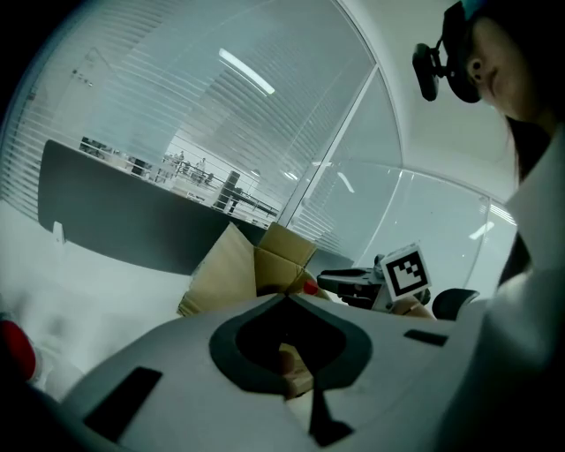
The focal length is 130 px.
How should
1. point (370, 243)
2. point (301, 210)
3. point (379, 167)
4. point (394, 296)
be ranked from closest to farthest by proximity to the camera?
point (394, 296) → point (301, 210) → point (379, 167) → point (370, 243)

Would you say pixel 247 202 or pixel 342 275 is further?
pixel 247 202

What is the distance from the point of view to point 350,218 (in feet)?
2.93

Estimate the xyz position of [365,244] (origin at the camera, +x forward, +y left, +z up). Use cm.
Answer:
(132.3, -88.5, -19.6)

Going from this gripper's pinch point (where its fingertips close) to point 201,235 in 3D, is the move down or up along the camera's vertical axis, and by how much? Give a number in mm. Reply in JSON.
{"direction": "up", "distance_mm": 27}

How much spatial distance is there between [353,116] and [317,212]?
1.865ft

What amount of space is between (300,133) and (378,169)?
0.84 m

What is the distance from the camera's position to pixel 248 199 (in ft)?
1.52

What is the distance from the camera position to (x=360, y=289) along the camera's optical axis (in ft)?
0.63

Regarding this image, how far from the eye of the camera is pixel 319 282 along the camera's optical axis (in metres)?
0.24

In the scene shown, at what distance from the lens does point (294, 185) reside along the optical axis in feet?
1.79

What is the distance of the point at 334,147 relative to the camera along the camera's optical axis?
21.02 inches

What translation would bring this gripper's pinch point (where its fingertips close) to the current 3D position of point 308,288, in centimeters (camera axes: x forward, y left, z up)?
(16.4, -4.5, -8.3)

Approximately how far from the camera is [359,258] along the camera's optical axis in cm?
140.6

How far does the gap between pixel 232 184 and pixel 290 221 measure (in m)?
0.28

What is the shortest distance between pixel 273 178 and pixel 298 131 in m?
0.21

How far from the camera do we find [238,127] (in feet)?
1.13

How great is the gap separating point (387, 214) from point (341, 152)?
1209 mm

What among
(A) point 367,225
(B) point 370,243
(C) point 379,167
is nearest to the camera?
(C) point 379,167

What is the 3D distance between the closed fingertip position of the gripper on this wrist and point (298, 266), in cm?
32.9

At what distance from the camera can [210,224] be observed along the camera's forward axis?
0.36m

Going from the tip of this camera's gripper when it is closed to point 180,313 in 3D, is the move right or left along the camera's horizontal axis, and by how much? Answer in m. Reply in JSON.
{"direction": "left", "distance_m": 0.102}

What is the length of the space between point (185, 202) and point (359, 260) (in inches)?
65.47

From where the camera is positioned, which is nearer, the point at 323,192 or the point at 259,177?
the point at 259,177

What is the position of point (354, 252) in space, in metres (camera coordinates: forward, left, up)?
(1.218, -0.695, -0.257)

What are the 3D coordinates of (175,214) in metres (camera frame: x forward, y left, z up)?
(0.291, 0.286, 0.030)

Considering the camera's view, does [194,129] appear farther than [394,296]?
Yes
